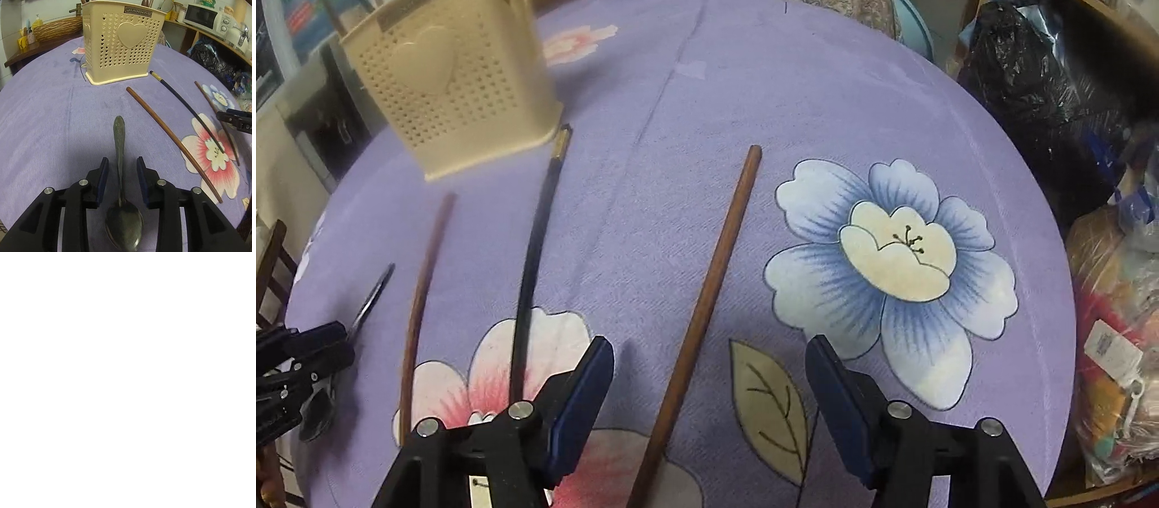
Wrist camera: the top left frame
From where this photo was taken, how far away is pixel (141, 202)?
Its depth is about 10.5 centimetres.
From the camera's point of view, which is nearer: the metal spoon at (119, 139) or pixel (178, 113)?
The metal spoon at (119, 139), it seems.
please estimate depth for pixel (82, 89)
Estimated at 19.7 centimetres.
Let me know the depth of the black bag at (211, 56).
Around 51.2 centimetres.
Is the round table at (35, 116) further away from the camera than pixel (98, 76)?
no
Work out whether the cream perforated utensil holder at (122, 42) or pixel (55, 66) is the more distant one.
The more distant is pixel (55, 66).
